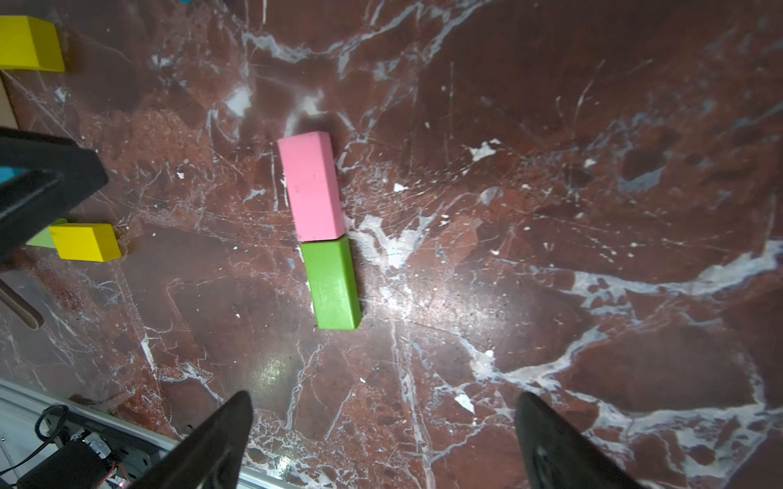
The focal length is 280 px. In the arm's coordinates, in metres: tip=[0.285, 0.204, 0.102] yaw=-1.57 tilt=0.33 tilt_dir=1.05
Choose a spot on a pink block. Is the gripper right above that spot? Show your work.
Pink block: at (306, 150)
Where the gripper would land: (425, 284)
Gap right in the image ≈ -0.072 m
Gap up in the image ≈ 0.078 m
Image right, in the arm's axes = (cos(yaw), sin(yaw)) = (cos(-1.57), sin(-1.57)) = (0.001, -1.000)
Image up, in the arm's axes = (-sin(yaw), cos(yaw)) = (1.000, 0.001)
Move = gap right × image right + gap up × image up = -0.072 × (0.001, -1.000) + 0.078 × (1.000, 0.001) = (0.078, 0.072) m
New position = tip + move = (0.285, 0.204) + (0.078, 0.072) = (0.363, 0.276) m
Length of the move = √(0.078² + 0.072²) = 0.106 m
Lined up (within 0.02 m)? 0.106 ≥ 0.02, so no
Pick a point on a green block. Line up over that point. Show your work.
Green block: at (327, 255)
Where the gripper would land: (425, 284)
Gap right in the image ≈ -0.062 m
Gap up in the image ≈ 0.017 m
Image right, in the arm's axes = (cos(yaw), sin(yaw)) = (cos(-1.57), sin(-1.57)) = (0.001, -1.000)
Image up, in the arm's axes = (-sin(yaw), cos(yaw)) = (1.000, 0.001)
Move = gap right × image right + gap up × image up = -0.062 × (0.001, -1.000) + 0.017 × (1.000, 0.001) = (0.017, 0.062) m
New position = tip + move = (0.285, 0.204) + (0.017, 0.062) = (0.302, 0.266) m
Length of the move = √(0.017² + 0.062²) = 0.064 m
Already lined up (within 0.02 m)? 0.064 ≥ 0.02, so no
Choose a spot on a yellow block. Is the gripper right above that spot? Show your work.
Yellow block: at (82, 241)
Where the gripper would land: (425, 284)
Gap right in the image ≈ -0.302 m
Gap up in the image ≈ 0.005 m
Image right, in the arm's axes = (cos(yaw), sin(yaw)) = (cos(-1.57), sin(-1.57)) = (0.001, -1.000)
Image up, in the arm's axes = (-sin(yaw), cos(yaw)) = (1.000, 0.001)
Move = gap right × image right + gap up × image up = -0.302 × (0.001, -1.000) + 0.005 × (1.000, 0.001) = (0.005, 0.302) m
New position = tip + move = (0.285, 0.204) + (0.005, 0.302) = (0.290, 0.506) m
Length of the move = √(0.005² + 0.302²) = 0.302 m
Lined up (within 0.02 m)? 0.302 ≥ 0.02, so no
